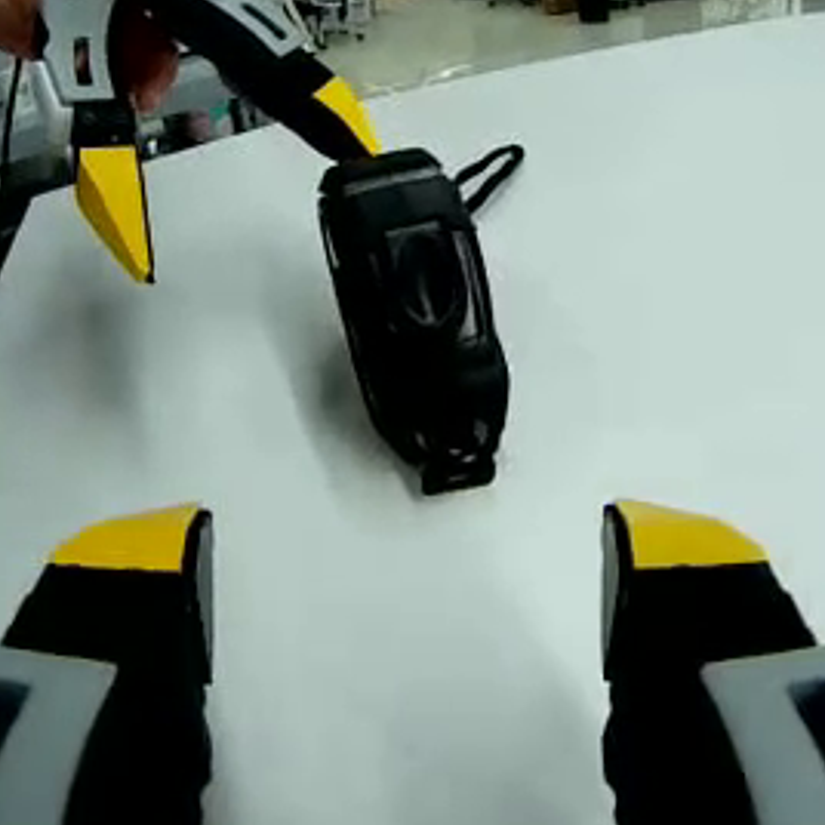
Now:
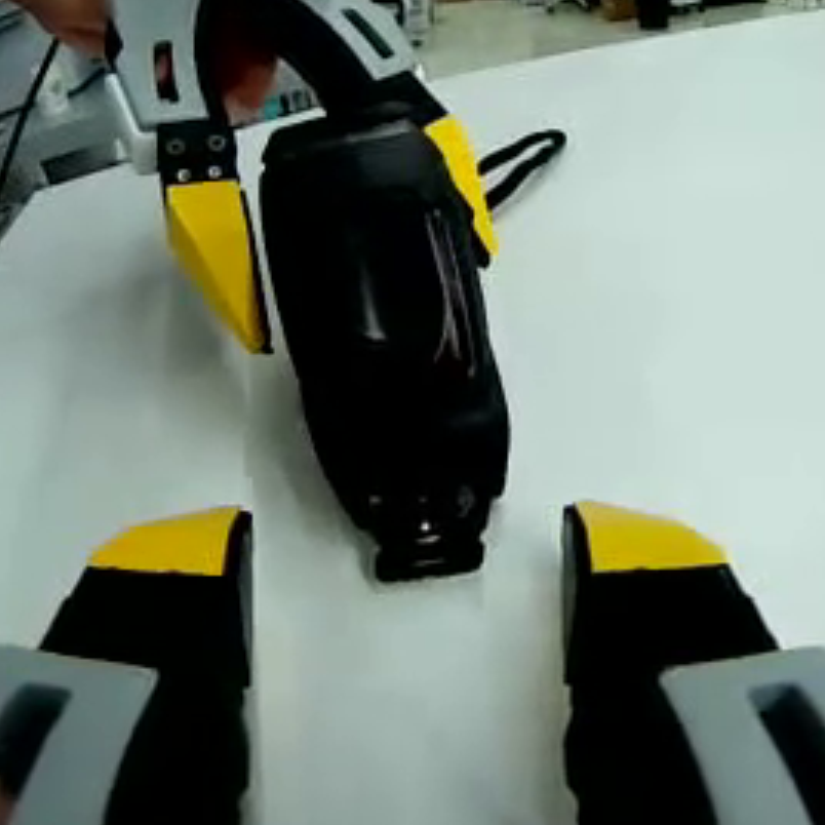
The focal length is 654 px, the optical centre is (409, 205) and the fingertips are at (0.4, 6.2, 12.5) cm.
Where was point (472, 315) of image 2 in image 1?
[485, 304]
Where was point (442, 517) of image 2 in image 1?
[466, 445]
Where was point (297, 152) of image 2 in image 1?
[355, 189]
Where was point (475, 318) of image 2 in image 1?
[486, 306]
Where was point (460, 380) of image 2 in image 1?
[473, 346]
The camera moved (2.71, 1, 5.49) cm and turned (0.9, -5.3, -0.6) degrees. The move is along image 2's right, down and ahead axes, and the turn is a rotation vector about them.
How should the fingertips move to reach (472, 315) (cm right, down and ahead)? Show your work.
Same point in image 1: (485, 304)
Lens distortion: small
Without the rotation = (485, 304) rotated by (-0.9, 5.3, 0.6) degrees = (546, 317)
Shift in x = 546 - 472 = 74 px
Pixels from centre = 546 - 409 = 137 px
Depth = (focal length * move right - pixels from centre * move ahead) / shift = (654 * 2.71 - 137 * 5.49) / 74 = (1772.34 - 752.13) / 74 = 1020.21 / 74 = 13.8 cm
Right of the camera = (x - centre x) * depth / focal length = (472 - 409) * 13.8 / 654 = 1.3 cm
Down from the camera = (y - centre y) * depth / focal length = (315 - 205) * 13.8 / 654 = 2.3 cm
From the fingertips = (right, down, depth) - fingertips = (1.3, 2.3, 13.8) - (0.4, 6.2, 12.5) = (0.9, -3.9, 1.3) cm
Between the fingers? no
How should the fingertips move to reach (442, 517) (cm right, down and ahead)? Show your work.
Same point in image 1: (466, 445)
Lens distortion: large, but it has little effect on this depth
Without the rotation = (466, 445) rotated by (-0.9, 5.3, 0.6) degrees = (526, 461)
Shift in x = 526 - 442 = 84 px
Pixels from centre = 526 - 409 = 117 px
Depth = (focal length * move right - pixels from centre * move ahead) / shift = (654 * 2.71 - 117 * 5.49) / 84 = (1772.34 - 642.33) / 84 = 1130.01 / 84 = 13.5 cm
Right of the camera: about 0.7 cm
Down from the camera: about 7.0 cm
From the fingertips = (right, down, depth) - fingertips = (0.7, 7.0, 13.5) - (0.4, 6.2, 12.5) = (0.3, 0.8, 1.0) cm
Between the fingers? maybe
